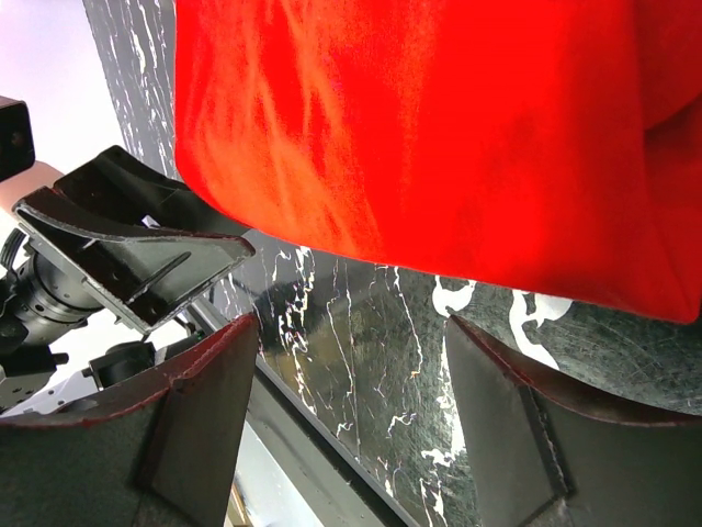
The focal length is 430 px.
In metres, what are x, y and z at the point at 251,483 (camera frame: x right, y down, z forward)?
(-0.176, 0.365, 0.723)

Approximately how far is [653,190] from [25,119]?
12.69 inches

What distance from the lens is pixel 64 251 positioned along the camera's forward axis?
0.768ft

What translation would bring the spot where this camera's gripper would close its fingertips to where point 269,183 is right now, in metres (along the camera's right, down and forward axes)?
(-0.038, -0.058, 0.048)

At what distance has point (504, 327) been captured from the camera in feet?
0.54

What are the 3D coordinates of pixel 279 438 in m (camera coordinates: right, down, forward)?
(-0.085, 0.189, 0.475)

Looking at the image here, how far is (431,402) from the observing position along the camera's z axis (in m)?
0.22

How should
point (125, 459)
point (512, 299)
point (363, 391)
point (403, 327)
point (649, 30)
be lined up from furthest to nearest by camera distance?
point (363, 391) > point (403, 327) > point (512, 299) > point (649, 30) > point (125, 459)

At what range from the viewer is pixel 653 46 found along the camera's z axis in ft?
0.28

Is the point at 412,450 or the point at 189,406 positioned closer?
the point at 189,406

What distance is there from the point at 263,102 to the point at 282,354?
251 millimetres

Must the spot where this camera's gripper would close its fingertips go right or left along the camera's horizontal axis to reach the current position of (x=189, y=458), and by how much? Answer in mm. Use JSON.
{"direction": "left", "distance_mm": 32}

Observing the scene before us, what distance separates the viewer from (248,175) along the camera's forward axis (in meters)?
0.21

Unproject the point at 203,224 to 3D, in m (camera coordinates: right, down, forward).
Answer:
(-0.108, -0.031, 0.303)

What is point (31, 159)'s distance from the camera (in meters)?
0.27

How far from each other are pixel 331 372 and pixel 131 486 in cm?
25.0

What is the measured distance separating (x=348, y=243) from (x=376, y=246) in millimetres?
18

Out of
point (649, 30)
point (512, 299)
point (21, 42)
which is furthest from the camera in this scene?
point (21, 42)

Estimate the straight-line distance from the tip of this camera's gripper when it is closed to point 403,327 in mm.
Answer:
76

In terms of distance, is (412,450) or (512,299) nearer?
(512,299)

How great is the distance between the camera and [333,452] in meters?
0.37

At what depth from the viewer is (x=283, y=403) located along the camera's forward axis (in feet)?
1.44

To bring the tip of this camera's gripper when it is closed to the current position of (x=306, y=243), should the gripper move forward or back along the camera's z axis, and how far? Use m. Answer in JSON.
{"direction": "forward", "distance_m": 0.050}

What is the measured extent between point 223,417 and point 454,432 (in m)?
0.14

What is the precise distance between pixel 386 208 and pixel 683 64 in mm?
81

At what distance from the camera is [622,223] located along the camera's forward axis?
0.308 ft
